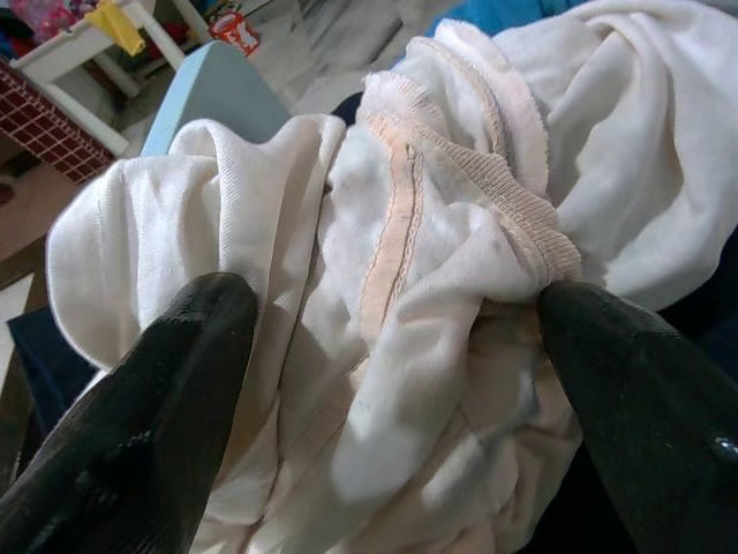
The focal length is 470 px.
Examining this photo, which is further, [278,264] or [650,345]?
[278,264]

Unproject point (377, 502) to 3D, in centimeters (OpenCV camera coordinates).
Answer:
(0.1, 4.4, 9.1)

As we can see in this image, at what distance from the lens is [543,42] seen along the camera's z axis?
0.134 m

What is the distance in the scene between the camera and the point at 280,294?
10.7cm

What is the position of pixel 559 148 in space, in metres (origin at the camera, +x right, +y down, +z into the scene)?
(0.048, -0.033, 0.122)

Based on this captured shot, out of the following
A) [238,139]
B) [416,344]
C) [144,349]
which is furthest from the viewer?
[238,139]

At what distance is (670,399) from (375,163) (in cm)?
8.0

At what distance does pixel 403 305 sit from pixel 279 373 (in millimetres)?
31

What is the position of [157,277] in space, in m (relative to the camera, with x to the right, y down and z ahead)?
(-0.046, 0.000, 0.100)

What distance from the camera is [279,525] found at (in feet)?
0.310

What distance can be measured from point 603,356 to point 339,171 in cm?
7.6

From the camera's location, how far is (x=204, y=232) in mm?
104

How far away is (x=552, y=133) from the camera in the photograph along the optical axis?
0.398 feet

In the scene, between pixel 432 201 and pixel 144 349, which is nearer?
pixel 144 349

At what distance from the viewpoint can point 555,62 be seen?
0.426 ft

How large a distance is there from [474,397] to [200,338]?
0.192 feet

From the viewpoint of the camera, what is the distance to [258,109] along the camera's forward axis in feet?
1.225

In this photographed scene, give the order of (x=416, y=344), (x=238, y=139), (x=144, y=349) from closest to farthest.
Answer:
(x=144, y=349), (x=416, y=344), (x=238, y=139)

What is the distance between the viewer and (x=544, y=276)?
0.328ft

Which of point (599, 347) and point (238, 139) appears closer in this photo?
point (599, 347)

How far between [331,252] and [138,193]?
4.5cm

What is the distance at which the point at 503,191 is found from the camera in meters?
0.106

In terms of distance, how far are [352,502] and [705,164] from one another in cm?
11.3
